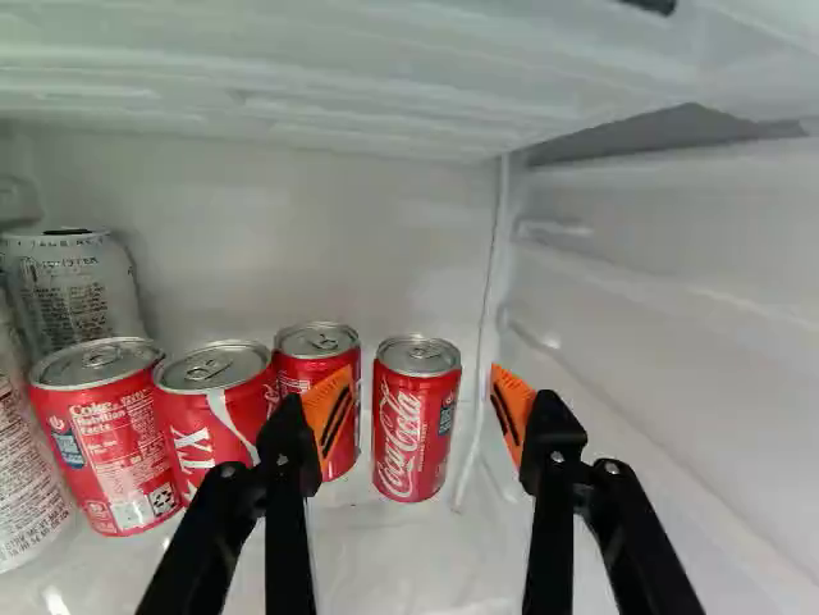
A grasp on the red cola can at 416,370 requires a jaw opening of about 5.0 cm.
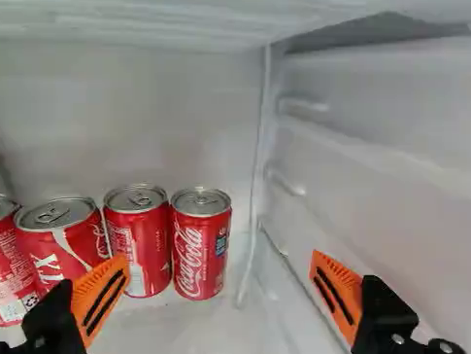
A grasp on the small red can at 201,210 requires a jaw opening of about 5.0 cm.
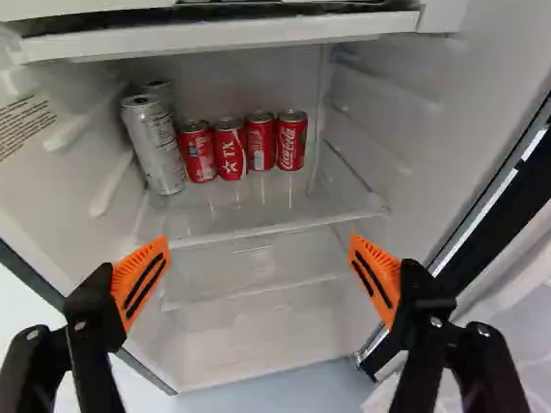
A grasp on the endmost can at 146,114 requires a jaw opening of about 6.4 cm.
